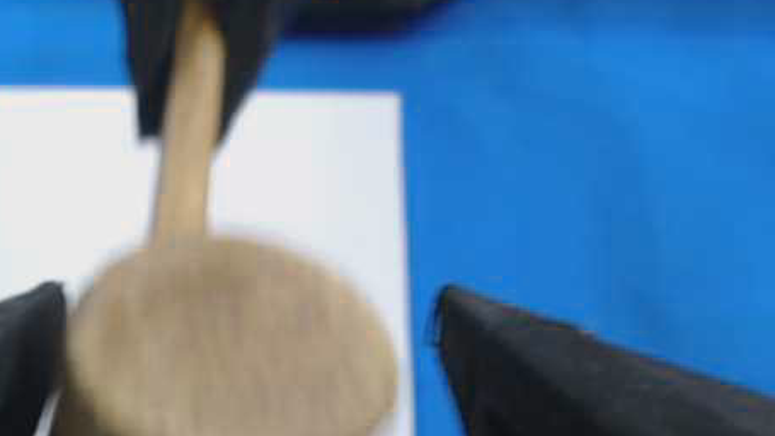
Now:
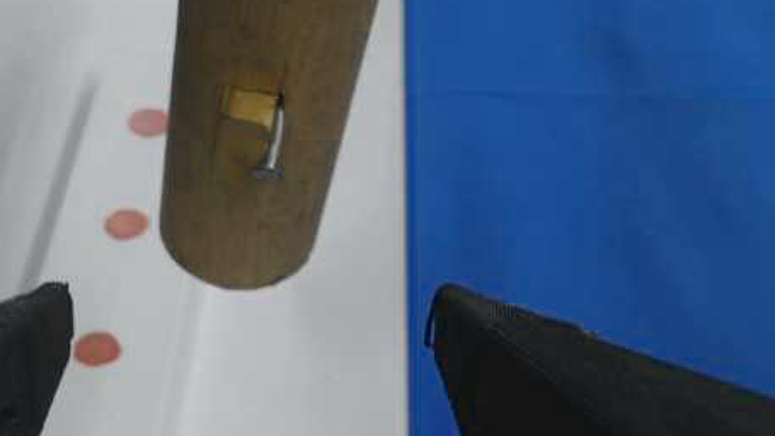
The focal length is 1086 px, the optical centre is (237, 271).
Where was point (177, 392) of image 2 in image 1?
out of view
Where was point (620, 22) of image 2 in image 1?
[655, 281]
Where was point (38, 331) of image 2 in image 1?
on the gripper
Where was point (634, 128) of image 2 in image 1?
hidden
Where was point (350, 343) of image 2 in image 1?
out of view
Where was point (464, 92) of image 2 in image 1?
hidden
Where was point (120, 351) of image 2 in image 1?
out of view
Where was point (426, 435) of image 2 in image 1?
out of view
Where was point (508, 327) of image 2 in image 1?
on the gripper
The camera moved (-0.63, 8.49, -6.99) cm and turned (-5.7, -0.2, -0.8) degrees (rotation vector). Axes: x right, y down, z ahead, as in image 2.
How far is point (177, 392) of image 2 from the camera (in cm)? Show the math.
Match in image 1: out of view, so can't triangulate
Estimated depth ≈ 39.8 cm
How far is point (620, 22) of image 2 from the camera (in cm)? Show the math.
Match in image 1: (655, 281)
Lens distortion: small
Without the rotation = (655, 281) rotated by (5.7, 0.2, 0.8) degrees = (662, 179)
Shift in y = 179 − 22 = 157 px
Pixels from centre = 179 − 271 = -92 px
Depth = (focal length × move down − pixels from centre × move ahead) ÷ shift = (1086 × 8.49 − (-92) × (-6.99)) ÷ 157 = (9220.14 − 643.08) ÷ 157 = 8577.06 ÷ 157 = 54.6 cm
